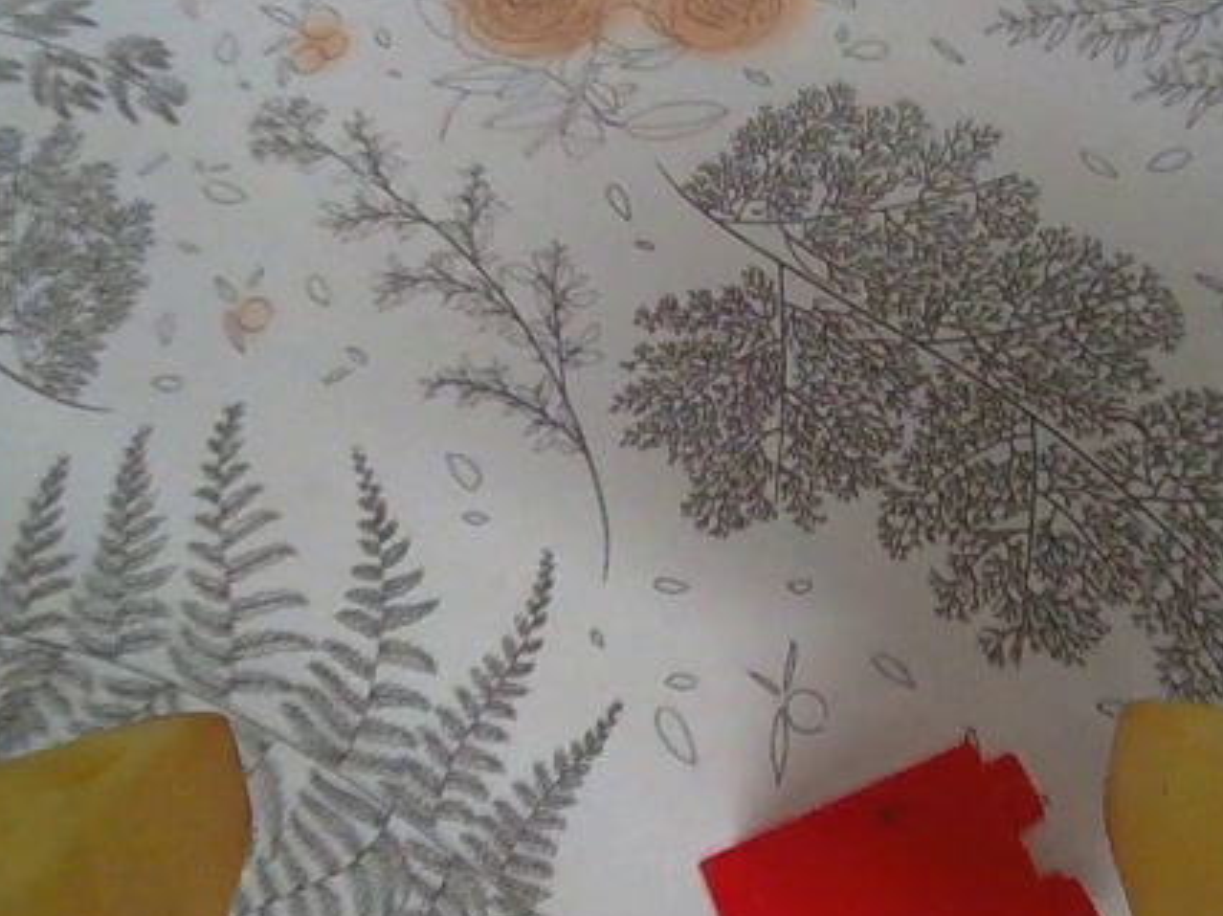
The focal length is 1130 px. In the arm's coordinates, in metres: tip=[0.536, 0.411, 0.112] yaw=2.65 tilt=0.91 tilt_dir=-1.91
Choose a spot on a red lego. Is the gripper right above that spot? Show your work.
Red lego: at (905, 908)
Spot straight below the gripper: (786, 813)
Offset right in the picture ≈ 0.017 m
Offset up in the picture ≈ -0.013 m
Picture right, in the arm's axes = (cos(yaw), sin(yaw)) = (cos(2.65), sin(2.65)) = (-0.882, 0.472)
Picture up, in the arm's axes = (-sin(yaw), cos(yaw)) = (-0.472, -0.882)
Move = offset right · picture right + offset up · picture up = 0.017 · (-0.882, 0.472) + (-0.013) · (-0.472, -0.882) = (-0.009, 0.019) m
Goal = tip + move = (0.536, 0.411) + (-0.009, 0.019) = (0.527, 0.430) m
Length of the move = √((-0.009)² + 0.019²) = 0.021 m
Lined up (within 0.02 m)? 0.021 ≥ 0.02, so no
